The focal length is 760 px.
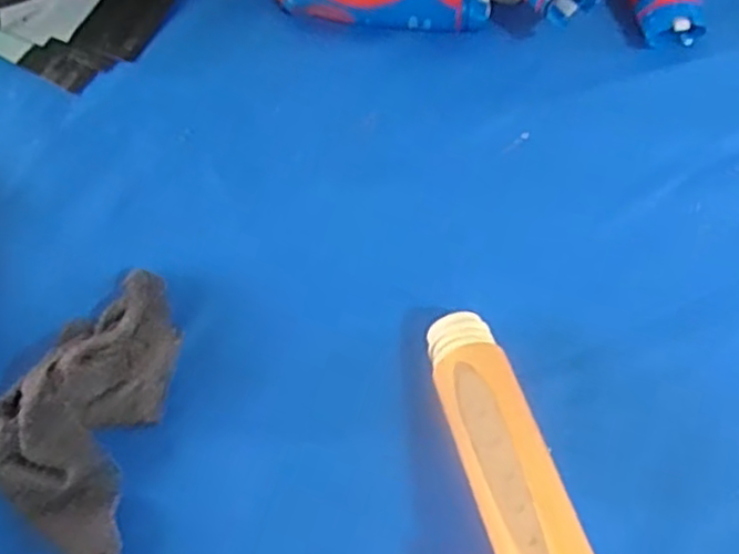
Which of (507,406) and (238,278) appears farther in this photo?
(238,278)

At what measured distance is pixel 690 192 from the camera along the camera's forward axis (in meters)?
0.41

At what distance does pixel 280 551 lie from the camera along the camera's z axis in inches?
14.03

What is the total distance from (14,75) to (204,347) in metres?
0.21

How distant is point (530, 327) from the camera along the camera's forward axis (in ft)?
1.26

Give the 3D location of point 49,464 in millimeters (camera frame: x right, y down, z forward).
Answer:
(-142, 83, 347)

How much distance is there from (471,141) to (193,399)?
20.4 centimetres

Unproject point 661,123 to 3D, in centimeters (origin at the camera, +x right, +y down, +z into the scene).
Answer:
(16.6, -8.7, 42.4)

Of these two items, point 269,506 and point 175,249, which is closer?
point 269,506

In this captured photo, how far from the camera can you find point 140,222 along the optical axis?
41.6 centimetres

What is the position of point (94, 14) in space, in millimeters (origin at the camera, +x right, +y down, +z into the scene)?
(-168, -161, 474)

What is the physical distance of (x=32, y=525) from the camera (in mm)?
352

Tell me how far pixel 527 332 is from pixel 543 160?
102 millimetres

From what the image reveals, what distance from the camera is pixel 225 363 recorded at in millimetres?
385

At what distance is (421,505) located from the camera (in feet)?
1.16

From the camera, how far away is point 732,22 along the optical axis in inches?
17.46

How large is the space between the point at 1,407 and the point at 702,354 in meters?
0.33

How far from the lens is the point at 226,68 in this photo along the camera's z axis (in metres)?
0.45

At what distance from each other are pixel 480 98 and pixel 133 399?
0.25m

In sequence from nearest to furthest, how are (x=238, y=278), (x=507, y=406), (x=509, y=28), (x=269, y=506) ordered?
1. (x=507, y=406)
2. (x=269, y=506)
3. (x=238, y=278)
4. (x=509, y=28)

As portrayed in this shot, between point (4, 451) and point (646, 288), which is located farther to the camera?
point (646, 288)

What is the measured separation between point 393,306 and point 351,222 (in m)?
0.05

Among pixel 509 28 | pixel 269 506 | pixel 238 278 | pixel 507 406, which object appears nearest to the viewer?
pixel 507 406
